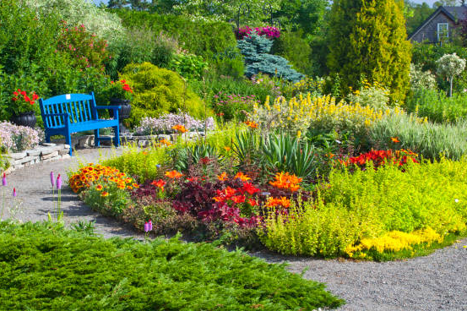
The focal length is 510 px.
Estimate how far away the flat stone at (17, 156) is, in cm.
814.8
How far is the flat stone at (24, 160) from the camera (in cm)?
830.5
